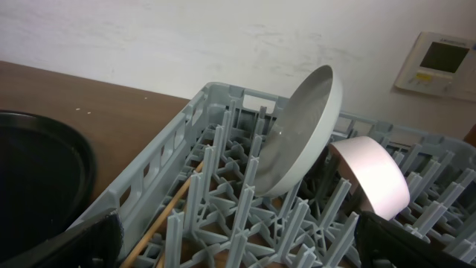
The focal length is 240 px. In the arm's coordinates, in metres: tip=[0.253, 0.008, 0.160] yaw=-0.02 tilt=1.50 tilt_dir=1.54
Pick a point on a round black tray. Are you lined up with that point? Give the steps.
Round black tray: at (47, 155)
Spot straight below the gripper: below the image
Gap right in the image ≈ -0.253 m
Gap up in the image ≈ 0.224 m
Image right, in the arm's axes = (cos(yaw), sin(yaw)) = (cos(-0.02), sin(-0.02)) = (1.000, -0.020)
Image up, in the arm's axes = (-sin(yaw), cos(yaw)) = (0.020, 1.000)
Move = gap right × image right + gap up × image up = -0.253 × (1.000, -0.020) + 0.224 × (0.020, 1.000) = (-0.249, 0.229) m
New position = tip + move = (0.253, 0.008) + (-0.249, 0.229) = (0.004, 0.237) m
Distance to move = √((-0.249)² + 0.229²) = 0.338 m
Lined up (within 0.02 m)? 0.338 ≥ 0.02, so no
